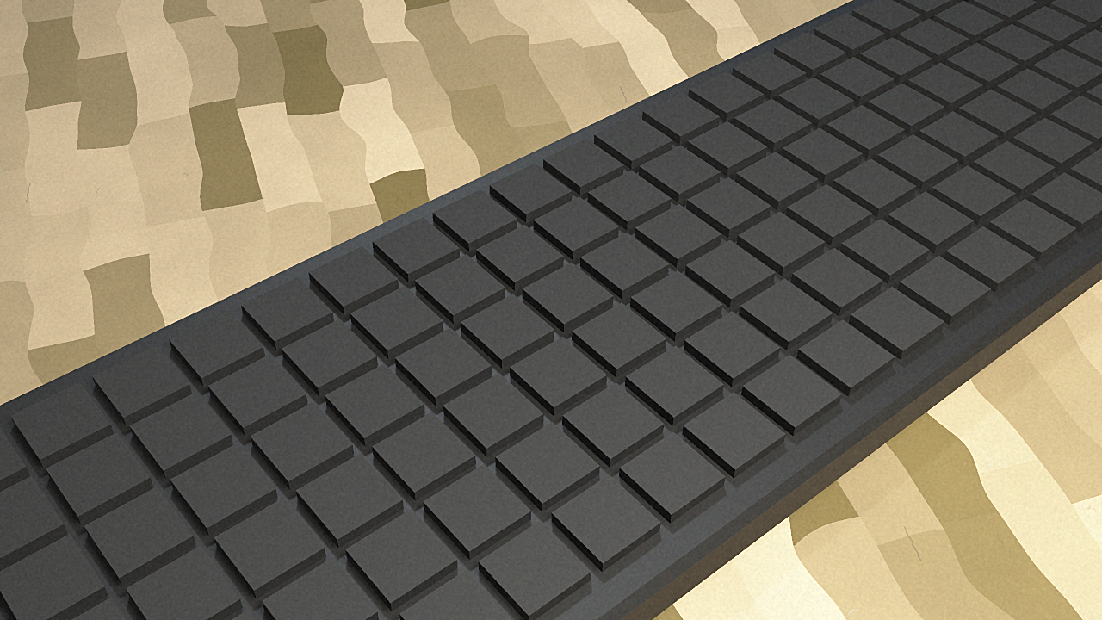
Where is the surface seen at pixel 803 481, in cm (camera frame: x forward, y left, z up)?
(26.3, -5.5, -3.7)

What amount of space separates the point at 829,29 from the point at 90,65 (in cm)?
24.2

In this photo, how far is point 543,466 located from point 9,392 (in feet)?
0.444

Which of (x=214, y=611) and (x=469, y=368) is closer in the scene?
(x=214, y=611)

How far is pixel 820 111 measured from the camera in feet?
1.172

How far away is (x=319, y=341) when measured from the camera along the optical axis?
284mm

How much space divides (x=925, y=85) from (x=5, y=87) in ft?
0.952

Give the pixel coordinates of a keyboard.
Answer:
(586, 344)

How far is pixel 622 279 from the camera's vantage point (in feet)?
0.991

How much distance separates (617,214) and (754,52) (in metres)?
0.099

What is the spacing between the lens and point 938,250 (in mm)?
317

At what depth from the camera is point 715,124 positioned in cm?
35.5

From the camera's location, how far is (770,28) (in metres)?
0.423

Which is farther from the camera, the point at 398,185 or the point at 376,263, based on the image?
the point at 398,185

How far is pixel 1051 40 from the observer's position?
391 mm

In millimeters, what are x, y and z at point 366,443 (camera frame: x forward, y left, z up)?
(264, 40, -29)

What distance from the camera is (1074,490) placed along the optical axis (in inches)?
10.95

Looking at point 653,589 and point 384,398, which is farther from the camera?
point 384,398
